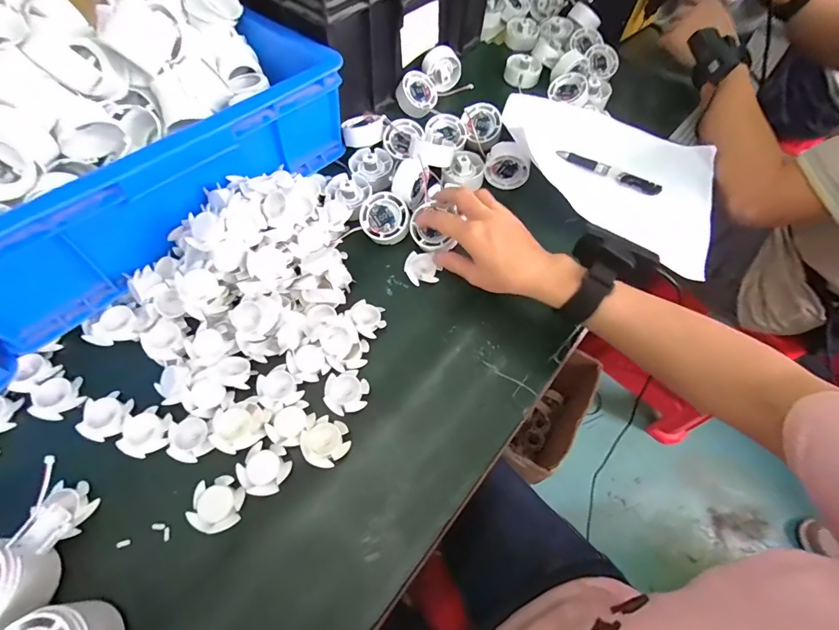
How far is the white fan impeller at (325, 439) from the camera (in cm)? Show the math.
Edge pixels: (325, 415), (325, 468)
Physical size: about 4.6 cm
Apparent size = 468 - 415 = 53 px
Focal length: about 400 px
Distance from the camera = focal length * physical size / apparent size = 400 * 4.6 / 53 = 34.7 cm
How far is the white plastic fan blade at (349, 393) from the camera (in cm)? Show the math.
Edge pixels: (323, 392), (369, 392)
Physical size: about 4.2 cm
Apparent size = 369 - 323 = 46 px
Distance from the camera = focal length * physical size / apparent size = 400 * 4.2 / 46 = 36.5 cm
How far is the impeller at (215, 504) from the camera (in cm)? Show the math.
Edge pixels: (185, 516), (240, 516)
Physical size: about 4.5 cm
Apparent size = 240 - 185 = 55 px
Distance from the camera = focal length * physical size / apparent size = 400 * 4.5 / 55 = 32.7 cm
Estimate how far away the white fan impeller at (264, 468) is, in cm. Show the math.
Edge pixels: (235, 468), (291, 468)
Physical size: about 4.7 cm
Apparent size = 291 - 235 = 56 px
Distance from the camera = focal length * physical size / apparent size = 400 * 4.7 / 56 = 33.6 cm
